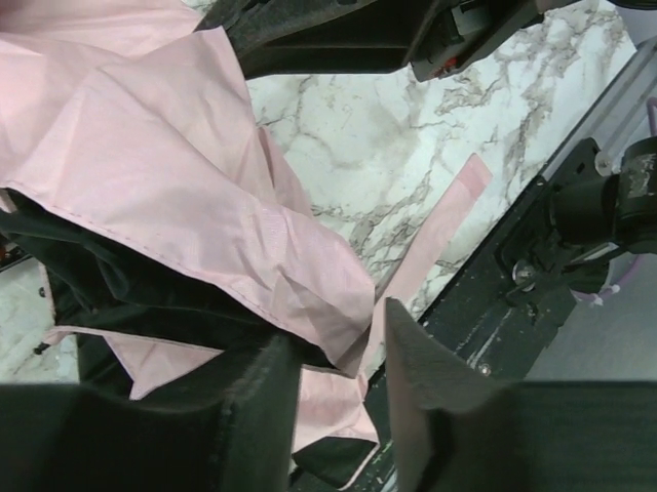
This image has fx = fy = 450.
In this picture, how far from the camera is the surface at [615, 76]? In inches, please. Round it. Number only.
20
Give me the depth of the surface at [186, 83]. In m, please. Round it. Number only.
0.13
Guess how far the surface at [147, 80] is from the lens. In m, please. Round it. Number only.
0.12
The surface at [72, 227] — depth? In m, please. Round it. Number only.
0.11
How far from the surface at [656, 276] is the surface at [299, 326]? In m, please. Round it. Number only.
0.57
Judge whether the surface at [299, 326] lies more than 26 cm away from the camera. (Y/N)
N
